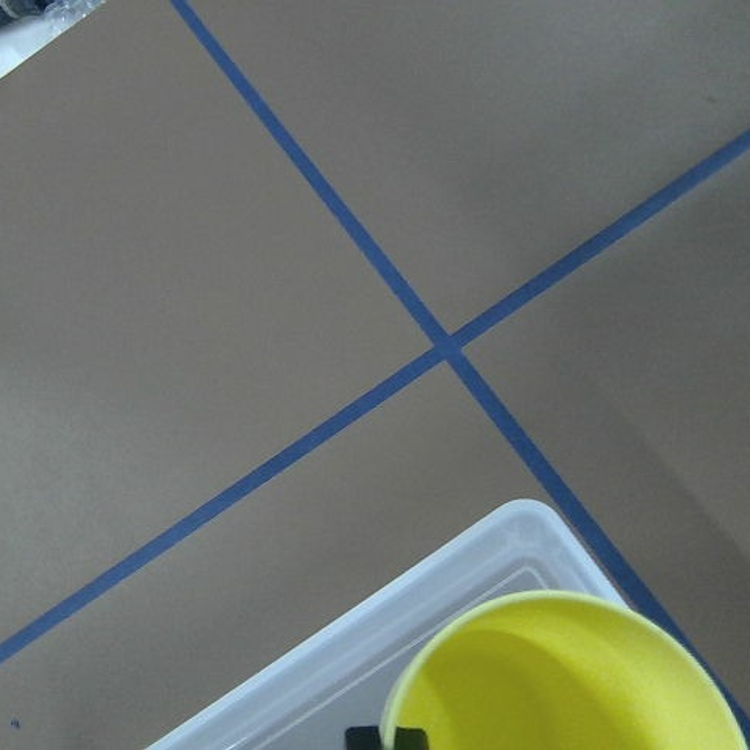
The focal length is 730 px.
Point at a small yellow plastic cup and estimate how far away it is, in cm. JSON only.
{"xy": [538, 671], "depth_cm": 21.7}
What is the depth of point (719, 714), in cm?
18.2
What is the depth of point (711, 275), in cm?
37.4
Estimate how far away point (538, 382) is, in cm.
37.9
